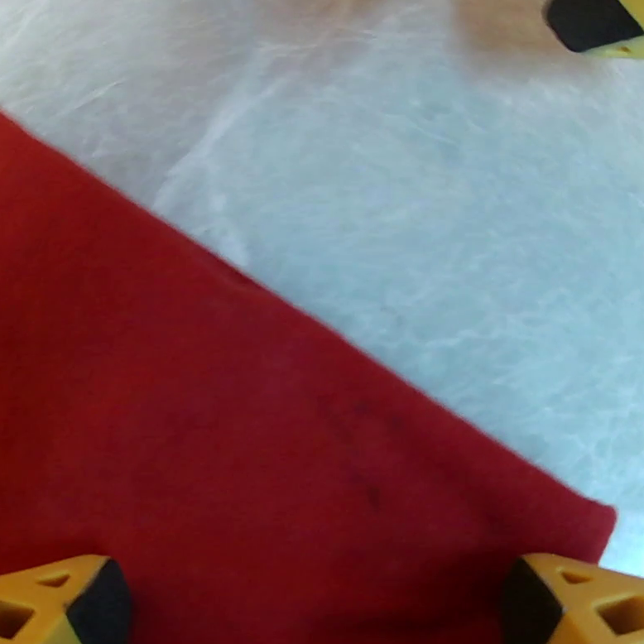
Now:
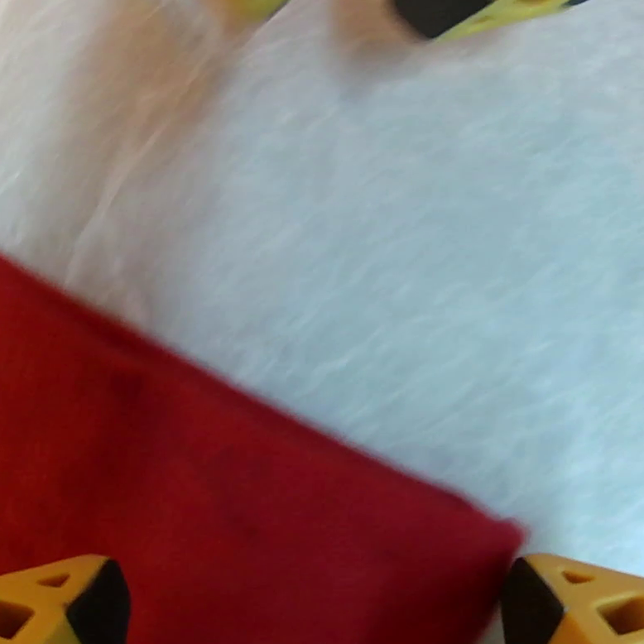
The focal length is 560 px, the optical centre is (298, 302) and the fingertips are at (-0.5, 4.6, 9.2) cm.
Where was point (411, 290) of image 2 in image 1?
[522, 289]
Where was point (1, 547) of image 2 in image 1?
[42, 486]
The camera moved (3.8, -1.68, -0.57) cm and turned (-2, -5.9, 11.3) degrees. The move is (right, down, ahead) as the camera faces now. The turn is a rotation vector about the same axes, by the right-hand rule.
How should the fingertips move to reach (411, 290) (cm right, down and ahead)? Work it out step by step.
In image 1: (522, 289)
Lens distortion: small
Corrected for the turn = (522, 289) rotated by (2, 5.9, -11.3) degrees = (583, 217)
Parallax in x = 583 - 411 = 172 px
Pixels from centre = 583 - 298 = 285 px
Depth = (focal length × move right - pixels from centre × move ahead) / parallax = (560 × 3.8 - 285 × (-0.57)) / 172 = (2128 - (-162.45)) / 172 = 2290.45 / 172 = 13.3 cm
Right of the camera = (x - centre x) × depth / focal length = (411 - 298) × 13.3 / 560 = 2.7 cm
Down from the camera = (y - centre y) × depth / focal length = (290 - 302) × 13.3 / 560 = -0.3 cm
Offset = (right, down, depth) - fingertips = (2.7, -0.3, 13.3) - (-0.5, 4.6, 9.2) = (3.2, -4.9, 4.1) cm
Would closing now pinch that exact spot? no
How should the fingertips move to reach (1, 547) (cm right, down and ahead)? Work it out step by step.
In image 1: (42, 486)
Lens distortion: too large to triangulate
Depth ≈ 12.6 cm
Right of the camera ≈ -8.3 cm
Down from the camera ≈ 6.8 cm
Offset = (right, down, depth) - fingertips = (-8.3, 6.8, 12.6) - (-0.5, 4.6, 9.2) = (-7.8, 2.2, 3.4) cm
Would closing now pinch that exact spot? no
